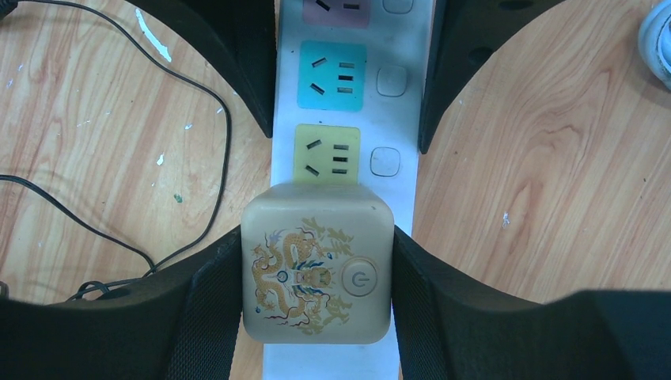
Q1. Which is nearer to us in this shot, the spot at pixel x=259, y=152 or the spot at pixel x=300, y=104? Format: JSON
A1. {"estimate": "spot at pixel x=300, y=104"}

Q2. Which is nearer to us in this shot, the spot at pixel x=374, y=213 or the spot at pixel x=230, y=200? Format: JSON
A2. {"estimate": "spot at pixel x=374, y=213"}

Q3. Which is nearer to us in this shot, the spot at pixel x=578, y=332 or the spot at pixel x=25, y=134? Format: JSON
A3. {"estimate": "spot at pixel x=578, y=332"}

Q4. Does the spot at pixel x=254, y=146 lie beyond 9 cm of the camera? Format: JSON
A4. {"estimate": true}

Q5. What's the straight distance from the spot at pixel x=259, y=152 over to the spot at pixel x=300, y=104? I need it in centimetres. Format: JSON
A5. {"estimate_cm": 4.8}

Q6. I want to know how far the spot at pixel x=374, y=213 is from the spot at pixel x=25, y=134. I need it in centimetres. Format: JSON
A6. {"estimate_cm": 21.5}

